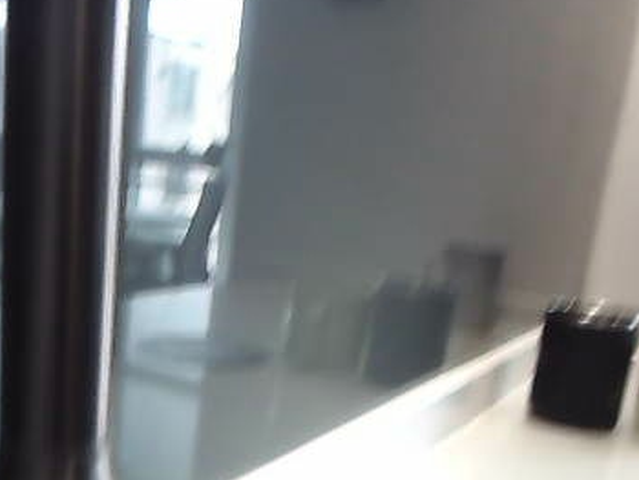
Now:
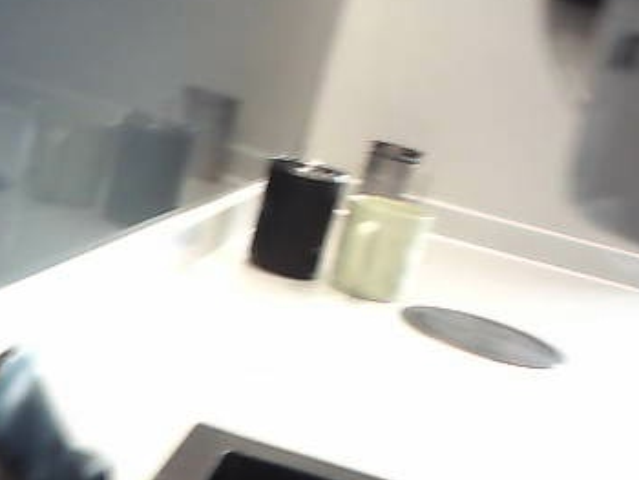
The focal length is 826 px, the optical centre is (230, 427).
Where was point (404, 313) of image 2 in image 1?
out of view
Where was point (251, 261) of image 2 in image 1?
[533, 413]
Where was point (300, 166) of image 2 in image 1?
[582, 317]
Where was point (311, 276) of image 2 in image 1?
[609, 426]
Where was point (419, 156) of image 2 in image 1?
out of view
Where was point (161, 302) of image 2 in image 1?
[430, 469]
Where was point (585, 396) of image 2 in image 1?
out of view
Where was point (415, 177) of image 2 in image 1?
out of view
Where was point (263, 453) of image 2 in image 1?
out of view
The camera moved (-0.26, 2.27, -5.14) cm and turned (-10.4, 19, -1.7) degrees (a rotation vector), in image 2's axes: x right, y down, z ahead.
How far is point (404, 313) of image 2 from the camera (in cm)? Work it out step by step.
Same point in image 1: out of view, so can't triangulate
Depth ≈ 85.1 cm
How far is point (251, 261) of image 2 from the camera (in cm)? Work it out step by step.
Same point in image 1: (533, 413)
Lens distortion: small
Without the rotation = (533, 413) rotated by (10.4, -19, 1.7) degrees = (251, 270)
Shift in y = 270 - 261 = 9 px, too small to triangulate
Depth ≈ 90.5 cm
